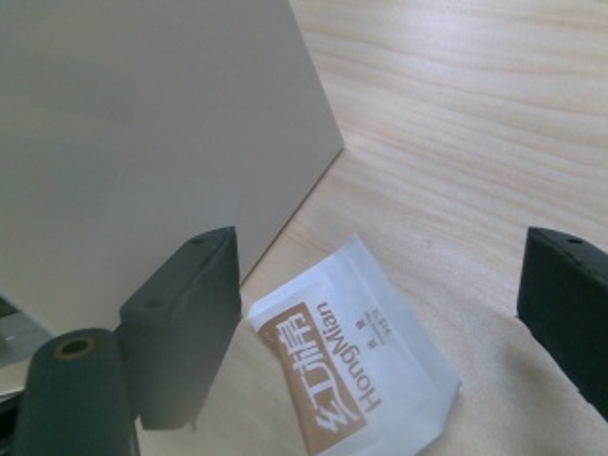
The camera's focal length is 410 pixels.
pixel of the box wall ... x=120, y=133
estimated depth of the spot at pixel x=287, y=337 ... 14.5 cm
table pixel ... x=551, y=114
